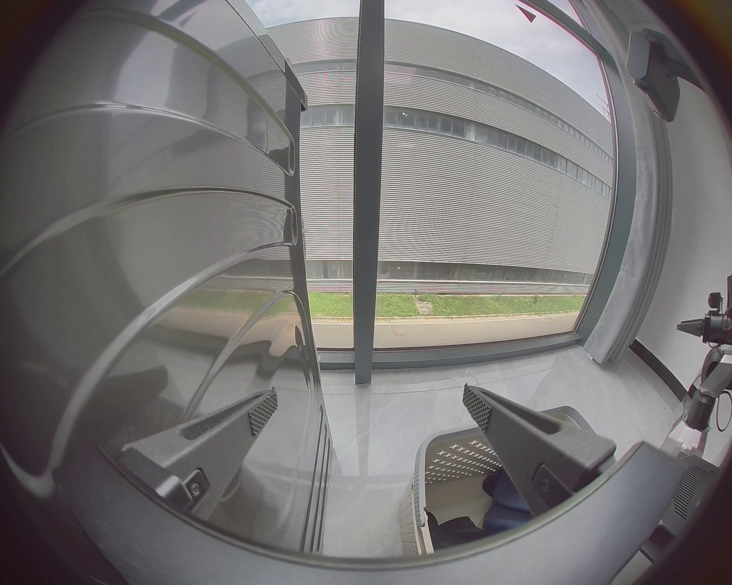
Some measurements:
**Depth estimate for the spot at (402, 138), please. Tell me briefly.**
Looks like 55.1 cm.

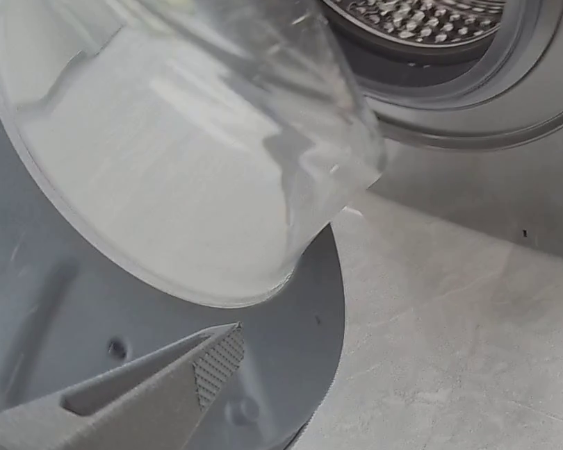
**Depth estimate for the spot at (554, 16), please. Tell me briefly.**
Looks like 15.3 cm.

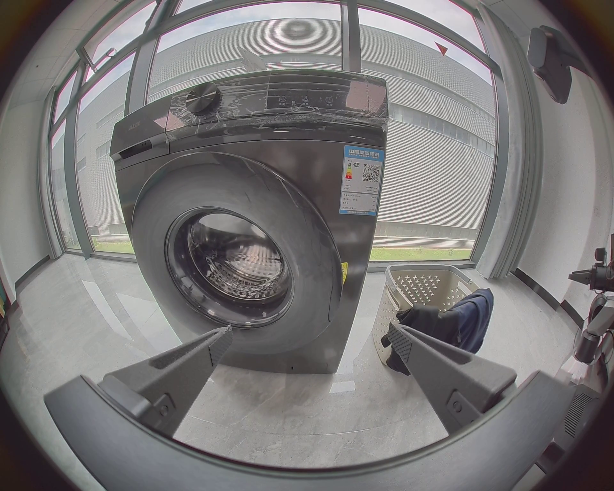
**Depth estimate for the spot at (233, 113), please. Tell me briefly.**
Looks like 19.8 cm.

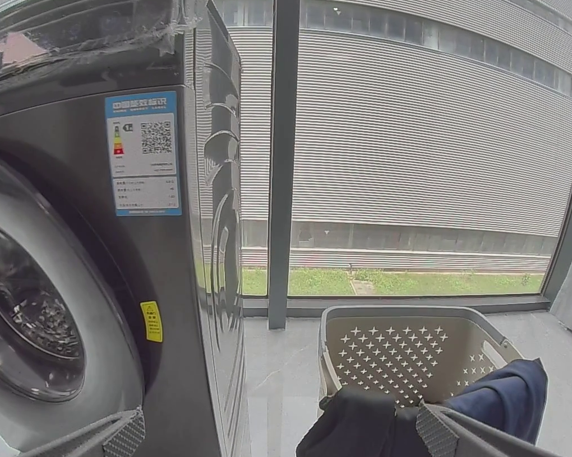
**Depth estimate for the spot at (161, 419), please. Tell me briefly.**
Looks like 34.8 cm.

